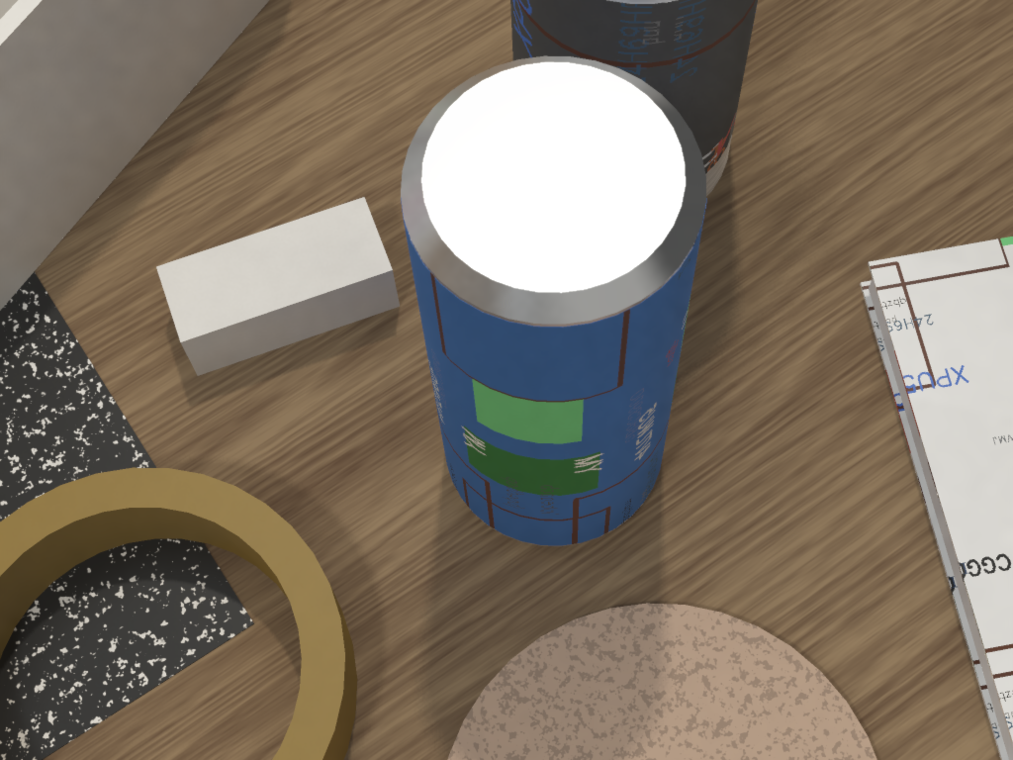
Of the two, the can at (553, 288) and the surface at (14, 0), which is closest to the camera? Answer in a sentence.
Looking at the can at (553, 288) and the surface at (14, 0), the camera sits closer to the can at (553, 288).

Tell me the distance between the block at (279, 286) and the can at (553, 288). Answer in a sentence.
The estimated distance from the can at (553, 288) to the block at (279, 286) is 0.143 m.

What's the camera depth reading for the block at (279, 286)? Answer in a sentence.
In this image, the depth of the block at (279, 286) is roughly 0.402 m.

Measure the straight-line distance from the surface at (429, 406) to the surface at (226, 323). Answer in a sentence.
The Euclidean distance from the surface at (429, 406) to the surface at (226, 323) measures 0.054 m.

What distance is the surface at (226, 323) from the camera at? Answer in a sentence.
Along the camera's viewing axis, the surface at (226, 323) is 0.398 m out.

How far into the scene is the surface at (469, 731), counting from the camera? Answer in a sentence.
The camera is separated from the surface at (469, 731) by 0.375 m.

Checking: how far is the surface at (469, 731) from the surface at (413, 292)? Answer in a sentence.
In the real scene, the surface at (469, 731) and the surface at (413, 292) are separated by 0.114 m, point to point.

